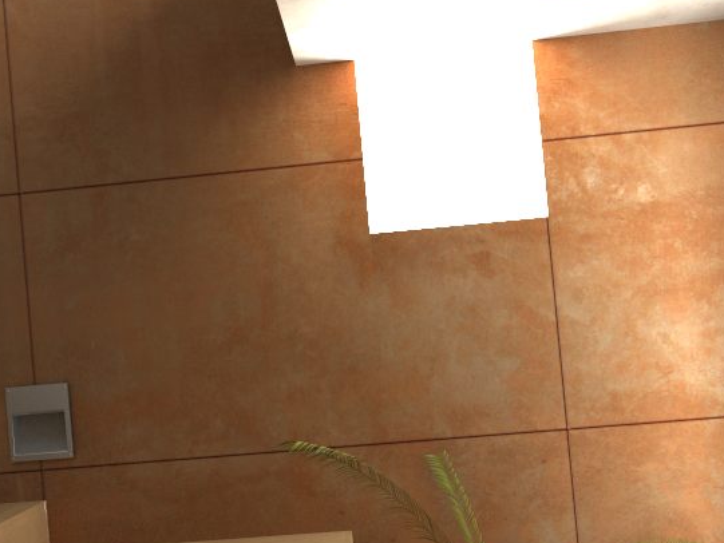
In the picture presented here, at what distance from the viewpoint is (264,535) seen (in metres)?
4.02

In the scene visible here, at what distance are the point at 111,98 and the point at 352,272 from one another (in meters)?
1.04

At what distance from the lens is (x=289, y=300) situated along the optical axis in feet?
13.3

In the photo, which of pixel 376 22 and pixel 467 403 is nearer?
pixel 376 22

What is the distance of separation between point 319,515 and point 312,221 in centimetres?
100

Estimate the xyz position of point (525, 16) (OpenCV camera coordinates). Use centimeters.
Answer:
(50, -79, 377)

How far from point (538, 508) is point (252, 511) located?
0.96 metres

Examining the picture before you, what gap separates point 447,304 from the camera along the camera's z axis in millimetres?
4050

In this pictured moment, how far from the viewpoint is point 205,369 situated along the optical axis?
4.05 meters

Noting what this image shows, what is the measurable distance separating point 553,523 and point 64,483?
167 centimetres

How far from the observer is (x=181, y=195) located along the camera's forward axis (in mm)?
4081

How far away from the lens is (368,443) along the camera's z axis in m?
4.03

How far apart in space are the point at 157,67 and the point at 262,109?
0.40 meters

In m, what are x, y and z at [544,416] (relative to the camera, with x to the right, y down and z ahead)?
(0.61, 0.49, 4.03)

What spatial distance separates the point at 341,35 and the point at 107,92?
902 mm

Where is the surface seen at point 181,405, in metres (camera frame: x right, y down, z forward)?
(-0.62, 0.46, 4.04)

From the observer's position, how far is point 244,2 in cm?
411

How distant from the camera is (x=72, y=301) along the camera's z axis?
4067 mm

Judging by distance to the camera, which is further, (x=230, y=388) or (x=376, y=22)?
(x=230, y=388)

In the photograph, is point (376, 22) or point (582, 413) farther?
point (582, 413)

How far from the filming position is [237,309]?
406 cm
